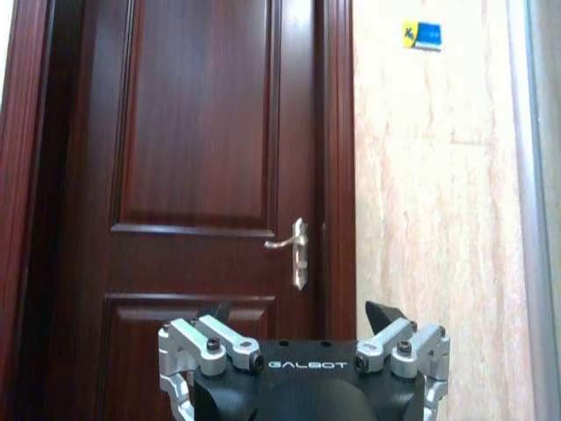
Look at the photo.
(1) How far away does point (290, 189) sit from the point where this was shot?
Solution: 32 in.
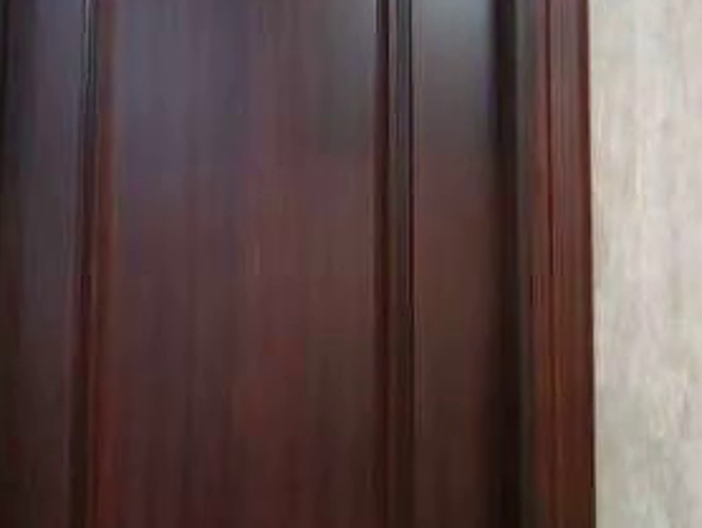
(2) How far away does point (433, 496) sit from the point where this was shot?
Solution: 41 in.
